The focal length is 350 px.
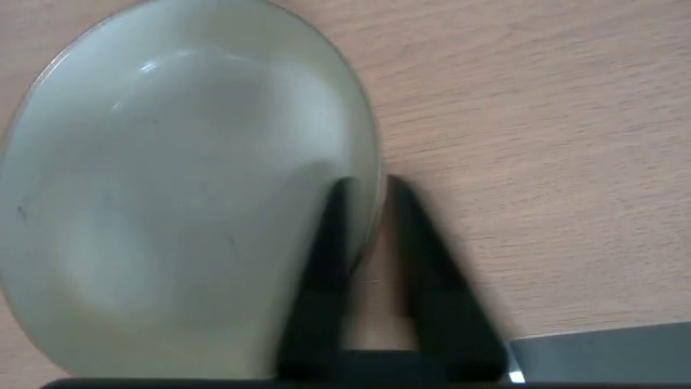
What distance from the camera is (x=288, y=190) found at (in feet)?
0.459

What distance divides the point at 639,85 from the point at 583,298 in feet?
0.328

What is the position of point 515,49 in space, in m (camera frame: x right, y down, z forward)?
(0.083, -0.070, 0.173)

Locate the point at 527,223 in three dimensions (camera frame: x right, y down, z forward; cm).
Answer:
(7.8, 1.3, 15.1)

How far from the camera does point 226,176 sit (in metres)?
0.144

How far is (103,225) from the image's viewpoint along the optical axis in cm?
14.5

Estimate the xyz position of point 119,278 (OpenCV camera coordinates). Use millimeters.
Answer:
(-91, 34, 141)

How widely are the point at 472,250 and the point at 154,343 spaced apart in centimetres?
13.1

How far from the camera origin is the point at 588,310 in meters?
0.140

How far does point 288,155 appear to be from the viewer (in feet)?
0.460

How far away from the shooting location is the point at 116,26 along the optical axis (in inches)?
5.38

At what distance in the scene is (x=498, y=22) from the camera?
176mm

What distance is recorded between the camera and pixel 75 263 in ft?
0.458

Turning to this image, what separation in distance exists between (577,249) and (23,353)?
0.825 ft

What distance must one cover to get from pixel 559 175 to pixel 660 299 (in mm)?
59

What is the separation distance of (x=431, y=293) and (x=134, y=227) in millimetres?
125

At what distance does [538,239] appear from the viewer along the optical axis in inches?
5.87

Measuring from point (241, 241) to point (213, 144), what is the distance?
4.2 cm
